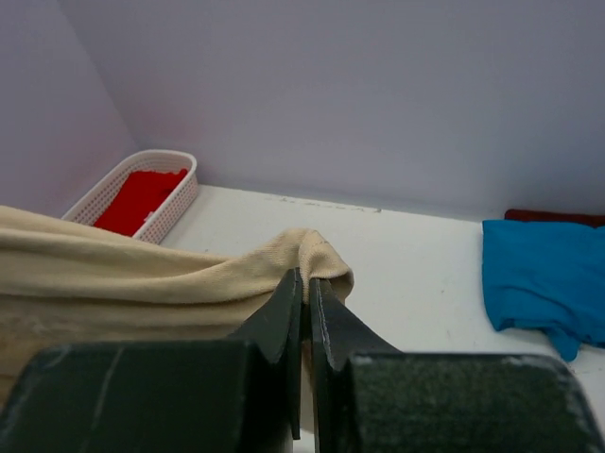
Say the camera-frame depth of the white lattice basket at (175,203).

around 873 mm

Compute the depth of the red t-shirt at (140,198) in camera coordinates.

around 929 mm

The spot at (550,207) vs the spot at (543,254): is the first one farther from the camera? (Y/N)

Y

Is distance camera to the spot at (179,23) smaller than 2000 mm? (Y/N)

Y

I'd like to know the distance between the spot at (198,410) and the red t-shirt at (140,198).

around 995 mm

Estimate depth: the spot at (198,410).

around 30 mm

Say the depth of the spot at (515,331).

around 598 mm

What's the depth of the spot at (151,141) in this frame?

around 992 mm

